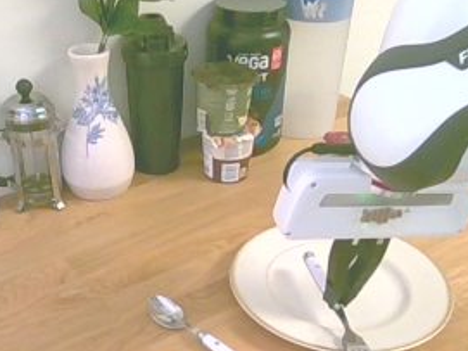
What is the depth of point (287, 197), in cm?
62.4
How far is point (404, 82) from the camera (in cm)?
44.2
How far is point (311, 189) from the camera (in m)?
0.612
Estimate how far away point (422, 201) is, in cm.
64.6
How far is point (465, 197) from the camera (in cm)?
64.6
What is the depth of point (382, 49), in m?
0.560
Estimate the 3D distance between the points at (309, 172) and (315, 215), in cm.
4.6
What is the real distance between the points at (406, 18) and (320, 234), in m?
0.204
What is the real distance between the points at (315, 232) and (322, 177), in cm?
6.1
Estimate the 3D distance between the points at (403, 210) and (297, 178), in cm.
11.5
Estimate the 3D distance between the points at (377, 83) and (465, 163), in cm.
7.9
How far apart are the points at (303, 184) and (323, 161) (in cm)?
2.9
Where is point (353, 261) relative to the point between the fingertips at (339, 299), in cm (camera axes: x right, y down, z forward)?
0.1, -4.1, -4.8
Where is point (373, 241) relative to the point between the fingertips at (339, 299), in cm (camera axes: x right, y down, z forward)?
1.8, -6.1, -6.2
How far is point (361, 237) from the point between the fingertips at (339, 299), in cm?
9.9
